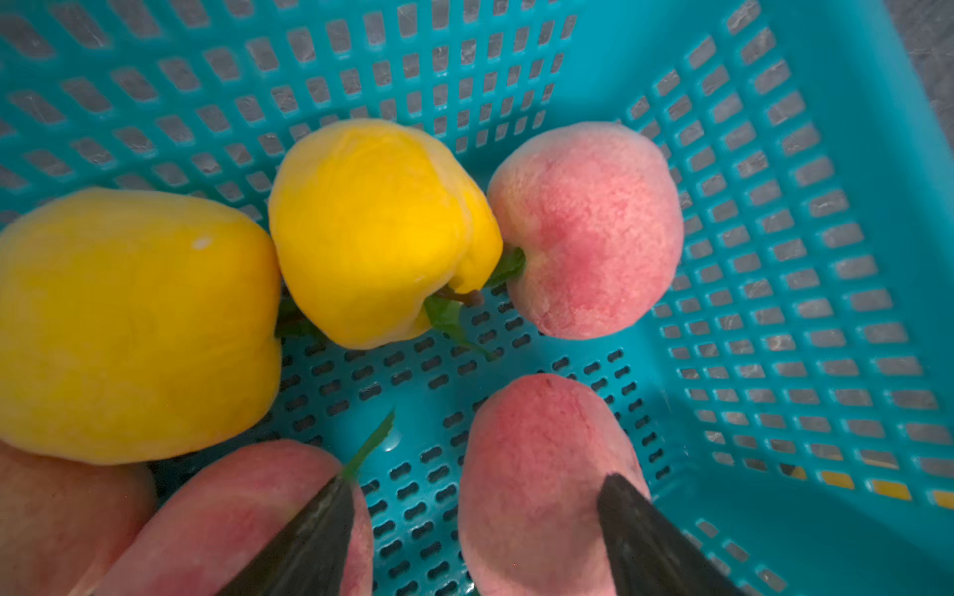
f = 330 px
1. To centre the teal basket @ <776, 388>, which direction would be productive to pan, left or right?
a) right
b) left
a
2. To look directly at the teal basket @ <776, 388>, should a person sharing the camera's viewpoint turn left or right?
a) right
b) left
a
